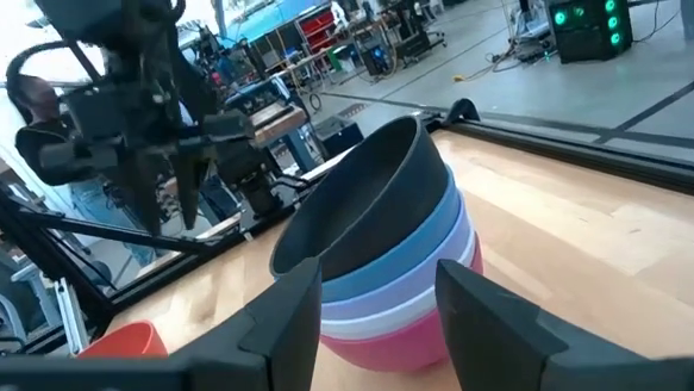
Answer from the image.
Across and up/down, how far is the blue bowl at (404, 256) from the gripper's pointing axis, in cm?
Right 2.0 centimeters, down 4.2 centimeters
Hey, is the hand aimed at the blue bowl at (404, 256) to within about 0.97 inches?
Nope
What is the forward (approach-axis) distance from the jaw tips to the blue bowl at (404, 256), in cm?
9.5 centimeters
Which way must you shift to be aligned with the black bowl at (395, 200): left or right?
Right
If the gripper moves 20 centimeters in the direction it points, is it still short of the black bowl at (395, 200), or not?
Nope
